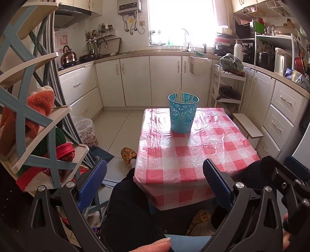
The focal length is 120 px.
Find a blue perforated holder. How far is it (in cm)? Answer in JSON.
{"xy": [183, 113], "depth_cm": 47.8}
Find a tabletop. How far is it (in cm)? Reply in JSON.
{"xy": [193, 155], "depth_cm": 43.1}
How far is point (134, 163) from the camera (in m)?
0.82
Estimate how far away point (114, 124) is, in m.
1.41
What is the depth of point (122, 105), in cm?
163.1
